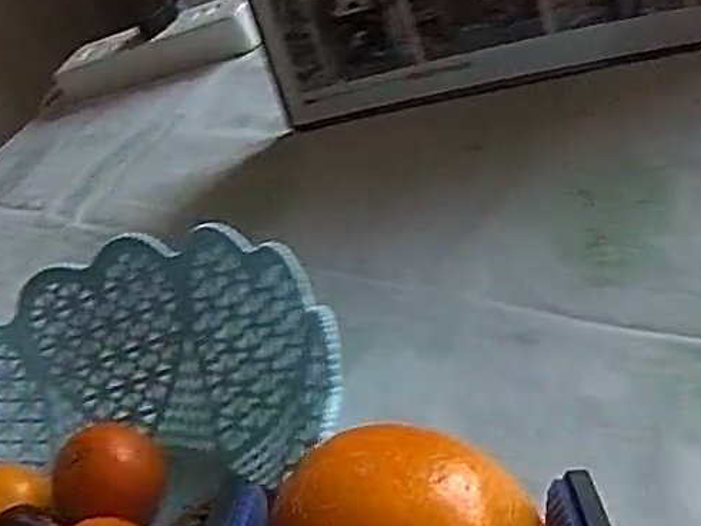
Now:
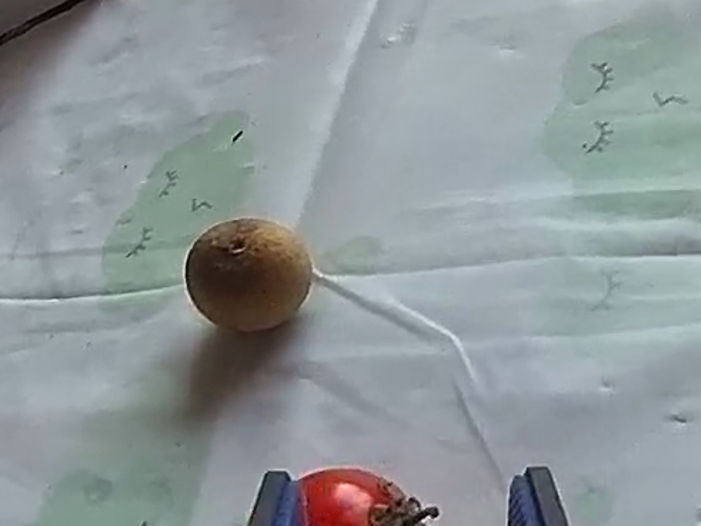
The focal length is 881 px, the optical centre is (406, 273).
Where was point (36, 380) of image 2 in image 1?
out of view
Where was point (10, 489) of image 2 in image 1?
out of view
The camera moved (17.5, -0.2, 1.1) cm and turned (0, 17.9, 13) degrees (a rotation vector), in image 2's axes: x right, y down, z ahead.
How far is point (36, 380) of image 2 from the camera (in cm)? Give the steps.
In image 1: out of view, so can't triangulate
Depth ≈ 21.2 cm
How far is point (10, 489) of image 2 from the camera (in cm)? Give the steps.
In image 1: out of view, so can't triangulate
Depth ≈ 19.0 cm
